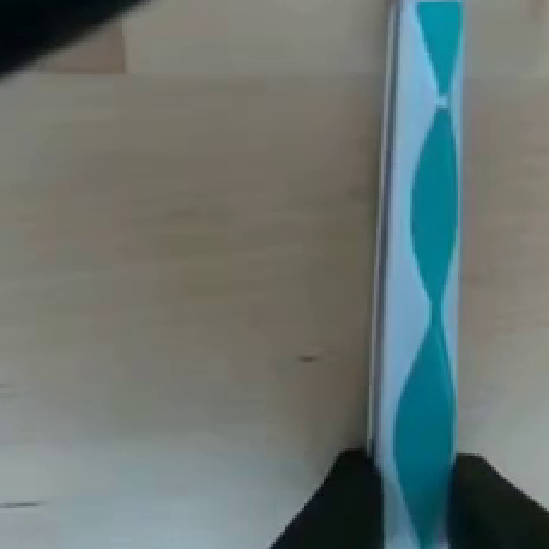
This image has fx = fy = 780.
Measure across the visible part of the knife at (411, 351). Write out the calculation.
Actual span ~ 1.1 cm
Opposite edges: (375, 351), (457, 353)
Span in pixels = sqrt((457 - 375)**2 + (353 - 351)**2) = 82 px
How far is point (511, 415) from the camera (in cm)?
10.6
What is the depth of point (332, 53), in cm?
8.1
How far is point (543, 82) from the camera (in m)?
0.086
